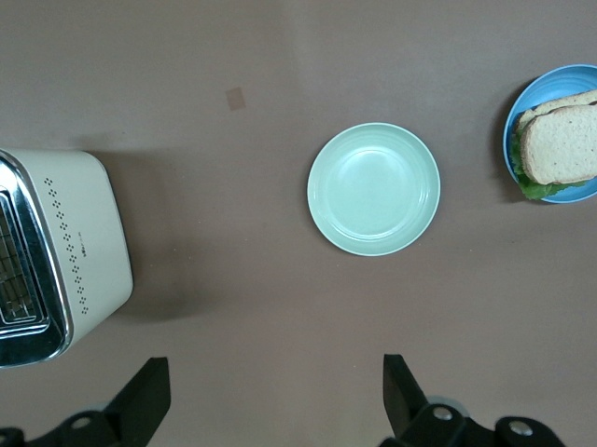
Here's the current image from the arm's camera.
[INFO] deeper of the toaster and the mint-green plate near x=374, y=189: mint-green plate
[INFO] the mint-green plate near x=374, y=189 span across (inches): 8
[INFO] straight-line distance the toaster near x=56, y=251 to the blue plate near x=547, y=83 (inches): 27
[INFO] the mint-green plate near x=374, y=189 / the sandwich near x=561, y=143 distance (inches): 10
